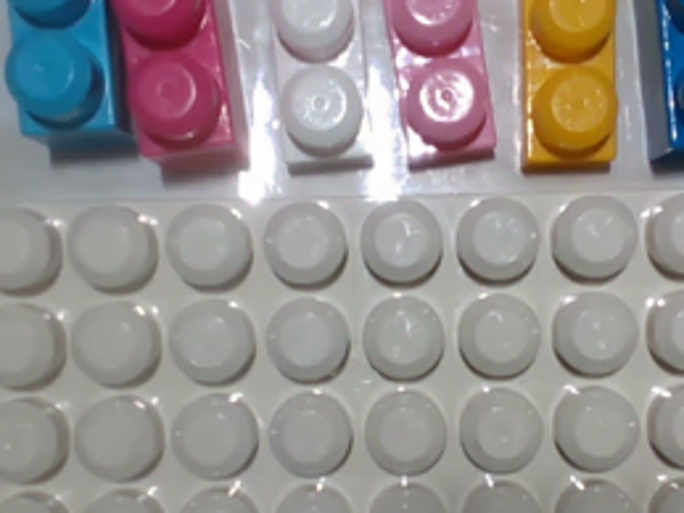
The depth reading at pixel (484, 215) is 38.8 cm.
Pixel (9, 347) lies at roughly 39.2 cm from the camera.
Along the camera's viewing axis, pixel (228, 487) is 39.7 cm out.
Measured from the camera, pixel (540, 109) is 39.6 cm away.
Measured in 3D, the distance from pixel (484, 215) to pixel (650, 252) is 5.7 cm.
